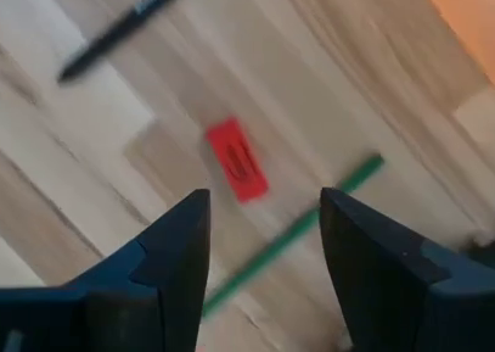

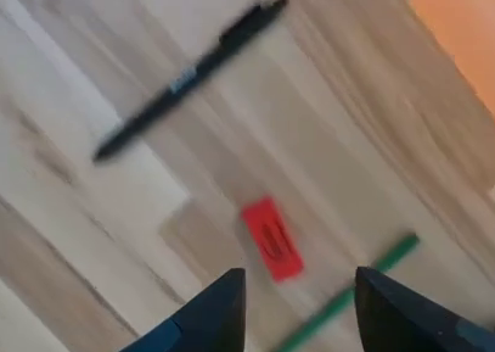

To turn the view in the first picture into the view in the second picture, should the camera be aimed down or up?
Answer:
up
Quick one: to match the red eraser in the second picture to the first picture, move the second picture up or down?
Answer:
up
